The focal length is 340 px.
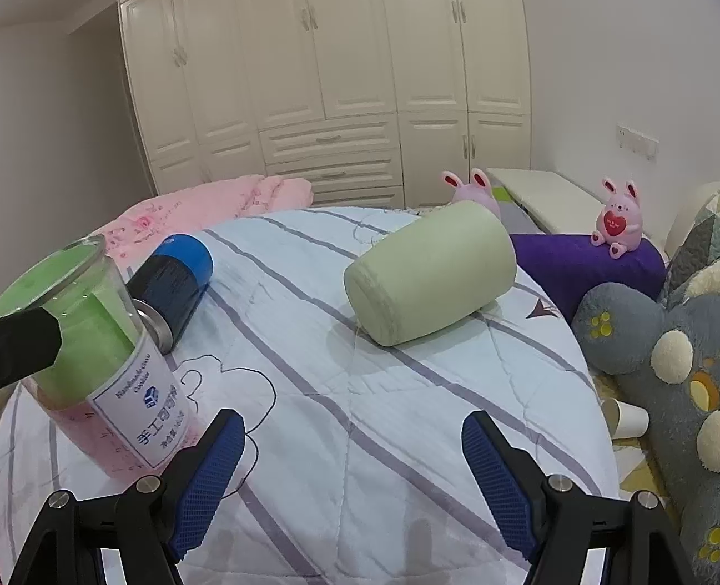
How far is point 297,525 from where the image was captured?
128 mm

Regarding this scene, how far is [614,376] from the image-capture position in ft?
1.718

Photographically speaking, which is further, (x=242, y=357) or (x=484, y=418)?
(x=242, y=357)

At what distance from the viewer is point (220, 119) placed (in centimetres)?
170.8

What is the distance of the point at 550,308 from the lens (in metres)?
0.245

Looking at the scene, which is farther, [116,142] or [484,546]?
[116,142]

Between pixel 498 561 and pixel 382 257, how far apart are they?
17.7cm

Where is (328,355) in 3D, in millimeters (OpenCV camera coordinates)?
(-21, 42, 226)

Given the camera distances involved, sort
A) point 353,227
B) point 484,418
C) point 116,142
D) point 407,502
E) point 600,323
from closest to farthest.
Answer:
point 484,418, point 407,502, point 353,227, point 600,323, point 116,142

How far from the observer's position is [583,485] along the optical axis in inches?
4.92

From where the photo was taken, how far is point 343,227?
15.95 inches

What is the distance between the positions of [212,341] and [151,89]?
217.8 cm

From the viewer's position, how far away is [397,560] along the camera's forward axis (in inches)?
4.34

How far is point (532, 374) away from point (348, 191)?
189.3 centimetres

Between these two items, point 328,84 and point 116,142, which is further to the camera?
point 116,142

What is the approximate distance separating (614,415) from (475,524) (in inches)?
19.03

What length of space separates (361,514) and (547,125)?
193.4cm

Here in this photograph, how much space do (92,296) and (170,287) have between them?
165 millimetres

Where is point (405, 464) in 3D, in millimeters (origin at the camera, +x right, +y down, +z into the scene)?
(23, 83, 151)

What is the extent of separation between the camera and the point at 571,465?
0.442 feet

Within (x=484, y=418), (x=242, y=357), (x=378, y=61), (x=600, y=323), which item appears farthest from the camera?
(x=378, y=61)

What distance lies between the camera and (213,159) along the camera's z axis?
184.5 cm

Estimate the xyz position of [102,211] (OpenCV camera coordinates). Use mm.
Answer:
(-2298, -803, 2393)
